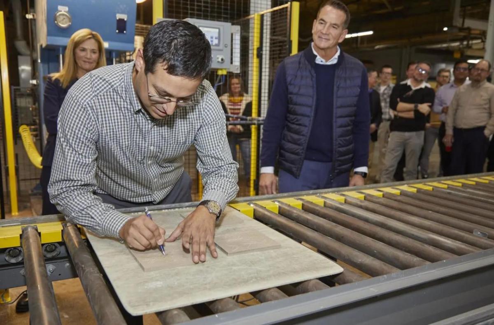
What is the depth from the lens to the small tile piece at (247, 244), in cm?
147.9
